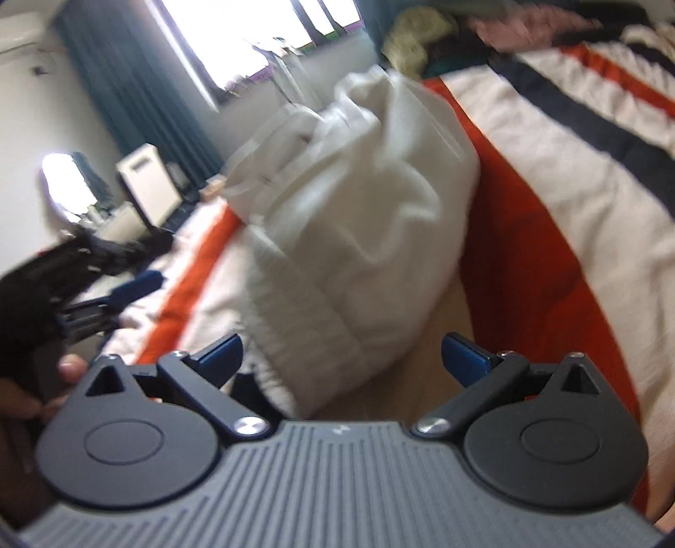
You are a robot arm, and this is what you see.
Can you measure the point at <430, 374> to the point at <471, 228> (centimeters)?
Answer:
Roughly 14.7cm.
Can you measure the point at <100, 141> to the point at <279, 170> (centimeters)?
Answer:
Roughly 227.1cm.
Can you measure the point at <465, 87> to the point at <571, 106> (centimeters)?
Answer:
Roughly 26.3cm.
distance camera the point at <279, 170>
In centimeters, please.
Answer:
46.6cm.
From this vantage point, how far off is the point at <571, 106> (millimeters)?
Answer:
Close to 367mm.
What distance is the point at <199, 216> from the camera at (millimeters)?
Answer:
I'd say 696mm.
